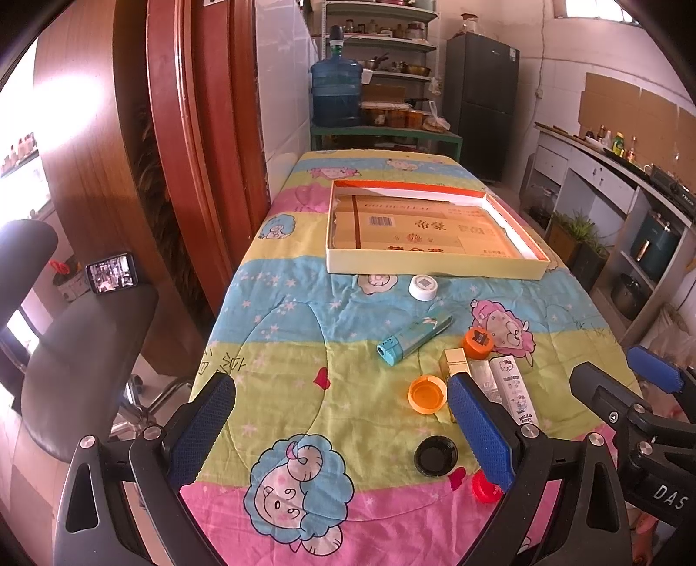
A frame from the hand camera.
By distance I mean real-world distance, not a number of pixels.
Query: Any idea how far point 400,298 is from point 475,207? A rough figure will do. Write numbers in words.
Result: Thirty-two centimetres.
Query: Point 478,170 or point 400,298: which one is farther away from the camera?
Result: Point 478,170.
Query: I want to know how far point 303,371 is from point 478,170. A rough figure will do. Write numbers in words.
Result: Two hundred sixty-four centimetres.
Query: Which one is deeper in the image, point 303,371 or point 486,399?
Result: Point 303,371.
